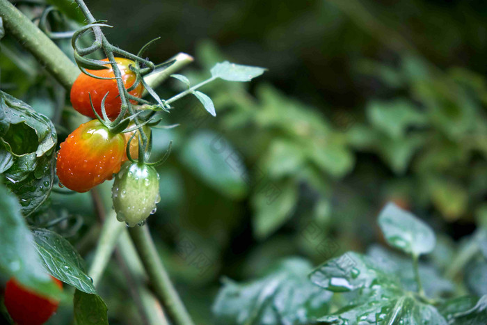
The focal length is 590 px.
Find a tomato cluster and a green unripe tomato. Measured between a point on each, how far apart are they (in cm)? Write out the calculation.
Tomato cluster: at (108, 147), depth ≈ 29.2 cm
Green unripe tomato: at (135, 193), depth ≈ 29.1 cm
Offset across the image ≈ 2.7 cm
Depth offset = 29.2 - 29.1 = 0.1 cm
Total distance = √(offset across the image² + depth offset²) = √(2.7² + 0.1²) = 2.7 cm
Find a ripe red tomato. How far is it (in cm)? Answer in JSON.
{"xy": [102, 90], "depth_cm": 30.3}
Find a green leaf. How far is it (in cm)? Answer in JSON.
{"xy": [352, 274], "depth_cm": 37.6}
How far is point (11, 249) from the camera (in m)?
0.23
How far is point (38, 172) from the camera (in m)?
0.30
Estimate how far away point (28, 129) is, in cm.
30.3
